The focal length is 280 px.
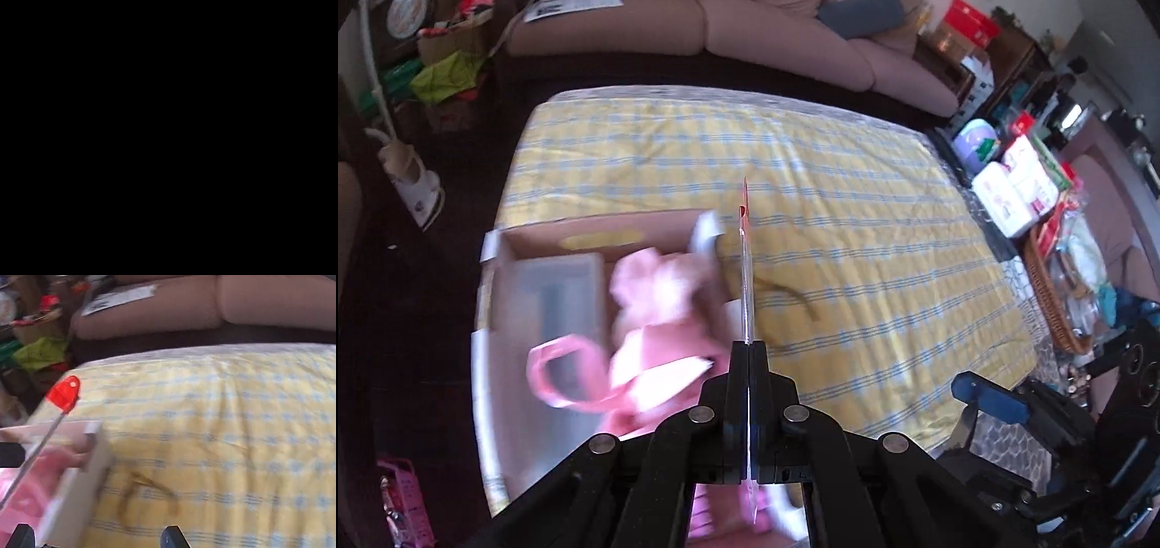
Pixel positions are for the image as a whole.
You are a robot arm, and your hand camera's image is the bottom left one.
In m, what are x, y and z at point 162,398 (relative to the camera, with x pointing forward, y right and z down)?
(0.443, -0.009, -0.021)

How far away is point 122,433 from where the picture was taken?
1.266 feet

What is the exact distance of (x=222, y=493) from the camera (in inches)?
11.02

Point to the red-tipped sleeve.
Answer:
(62,394)

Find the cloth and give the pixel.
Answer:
(284, 473)

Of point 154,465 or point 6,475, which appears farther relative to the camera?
point 154,465

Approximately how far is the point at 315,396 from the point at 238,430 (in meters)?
0.15

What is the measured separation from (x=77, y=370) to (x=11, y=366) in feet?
3.66

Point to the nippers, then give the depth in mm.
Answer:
(137,478), 316 mm

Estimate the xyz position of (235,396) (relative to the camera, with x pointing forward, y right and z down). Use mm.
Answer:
(412, 103, -25)

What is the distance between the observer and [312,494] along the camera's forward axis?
260mm

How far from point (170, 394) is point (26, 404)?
121.0 centimetres

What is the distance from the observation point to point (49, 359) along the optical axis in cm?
127.3

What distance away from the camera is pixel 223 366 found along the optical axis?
48.0 cm

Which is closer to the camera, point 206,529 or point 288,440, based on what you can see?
point 206,529

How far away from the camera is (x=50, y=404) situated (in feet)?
1.66

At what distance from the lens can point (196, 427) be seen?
37.1 centimetres

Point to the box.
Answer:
(76, 500)

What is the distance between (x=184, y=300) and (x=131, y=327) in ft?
0.76

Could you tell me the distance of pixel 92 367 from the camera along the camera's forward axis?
23.51 inches
